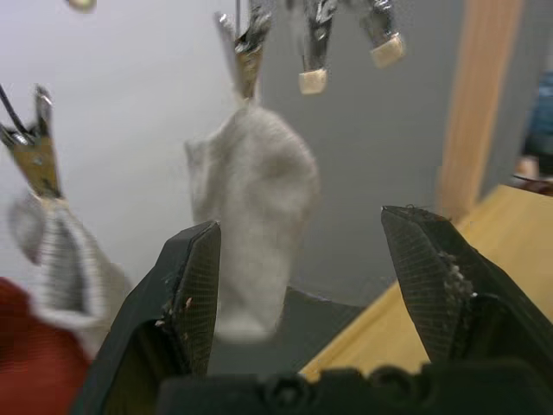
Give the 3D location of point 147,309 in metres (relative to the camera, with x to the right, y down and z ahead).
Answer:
(-0.024, 0.019, 0.063)

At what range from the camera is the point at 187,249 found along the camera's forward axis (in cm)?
7.7

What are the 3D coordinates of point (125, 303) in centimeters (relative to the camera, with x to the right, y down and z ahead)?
(-3.0, 1.9, 6.7)

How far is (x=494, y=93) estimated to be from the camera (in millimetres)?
359

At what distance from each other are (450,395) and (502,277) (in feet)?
0.099

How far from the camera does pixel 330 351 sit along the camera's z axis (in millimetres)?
268

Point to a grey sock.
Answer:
(251,216)

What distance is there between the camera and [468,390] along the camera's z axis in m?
0.048

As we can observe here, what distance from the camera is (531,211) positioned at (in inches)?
16.98

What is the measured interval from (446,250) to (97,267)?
137 mm

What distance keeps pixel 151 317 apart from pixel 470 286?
2.35 inches

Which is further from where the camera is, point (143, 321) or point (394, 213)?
point (394, 213)

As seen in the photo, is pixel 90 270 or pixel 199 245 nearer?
pixel 199 245

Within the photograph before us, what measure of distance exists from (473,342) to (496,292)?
11mm

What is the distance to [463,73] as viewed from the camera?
14.31 inches

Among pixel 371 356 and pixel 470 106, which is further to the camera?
pixel 470 106

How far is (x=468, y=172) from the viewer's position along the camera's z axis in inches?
15.88

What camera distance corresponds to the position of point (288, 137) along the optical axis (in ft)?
0.599
